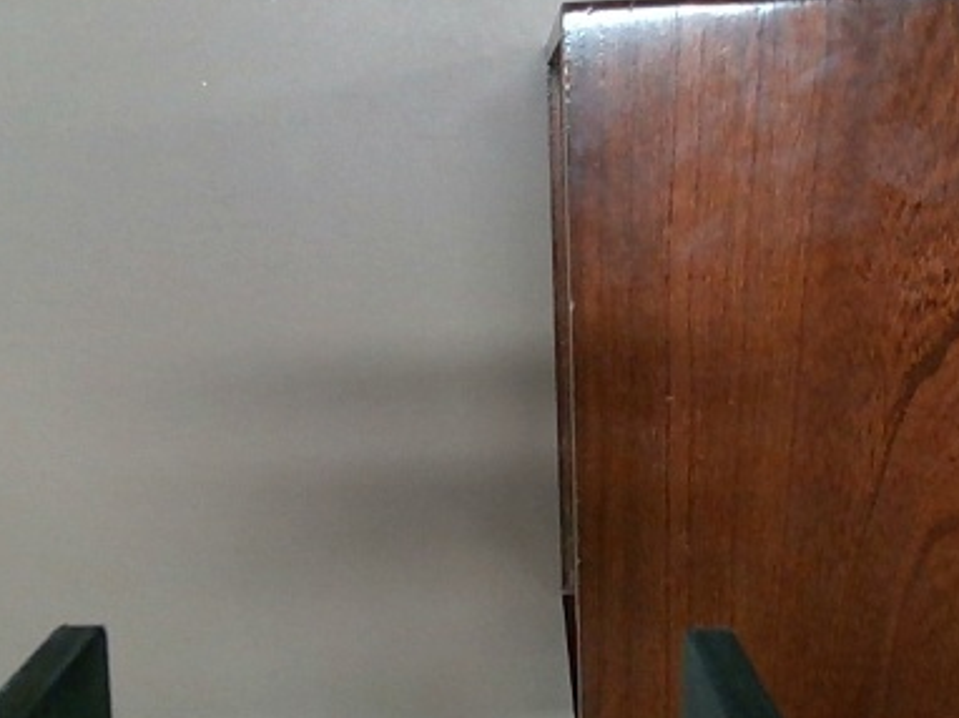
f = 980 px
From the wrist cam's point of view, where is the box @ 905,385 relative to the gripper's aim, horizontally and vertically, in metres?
Roughly 0.182 m to the right and 0.009 m up.
